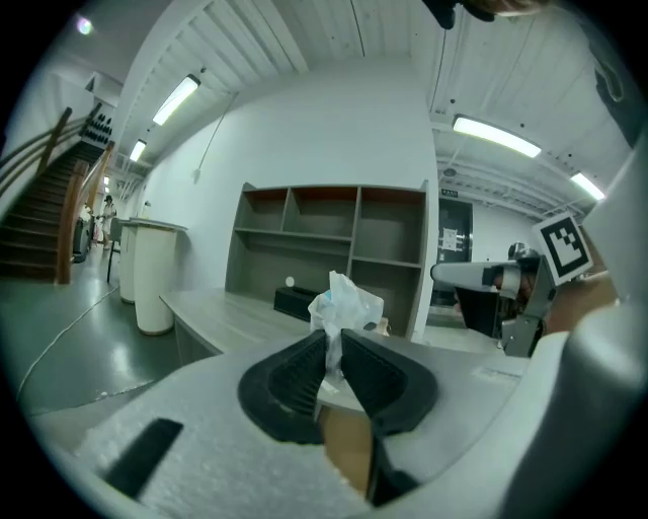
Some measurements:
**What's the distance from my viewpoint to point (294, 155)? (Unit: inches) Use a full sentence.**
The estimated depth of point (294, 155) from the camera is 31.2 in.

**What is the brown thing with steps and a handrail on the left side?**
A staircase

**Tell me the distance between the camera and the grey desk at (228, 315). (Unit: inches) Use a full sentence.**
Measured from the camera, the grey desk at (228, 315) is 18.3 in away.

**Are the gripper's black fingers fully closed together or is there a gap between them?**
There is a gap

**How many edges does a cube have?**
12

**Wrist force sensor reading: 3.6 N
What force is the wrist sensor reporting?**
3.6 N

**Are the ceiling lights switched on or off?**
On

